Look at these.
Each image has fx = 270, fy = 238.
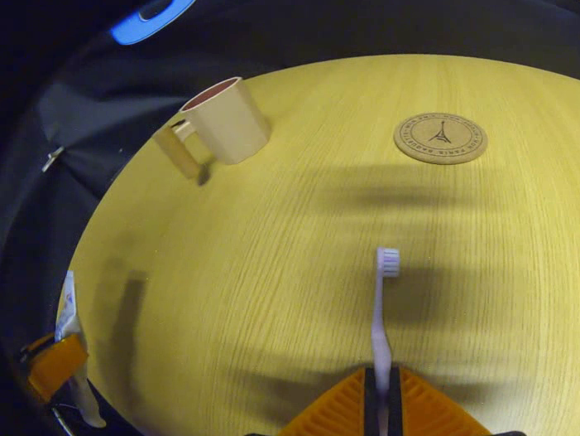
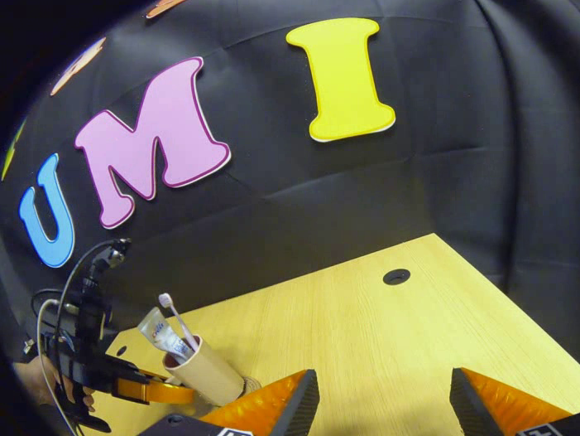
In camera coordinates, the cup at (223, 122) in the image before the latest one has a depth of 0.27 m.
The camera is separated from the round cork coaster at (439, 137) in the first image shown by 0.22 m.
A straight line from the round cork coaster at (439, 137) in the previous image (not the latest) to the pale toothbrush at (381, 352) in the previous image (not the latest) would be 0.22 m long.
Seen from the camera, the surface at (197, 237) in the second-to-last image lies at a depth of 0.26 m.
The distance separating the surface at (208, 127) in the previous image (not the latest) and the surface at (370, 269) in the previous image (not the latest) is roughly 0.23 m.
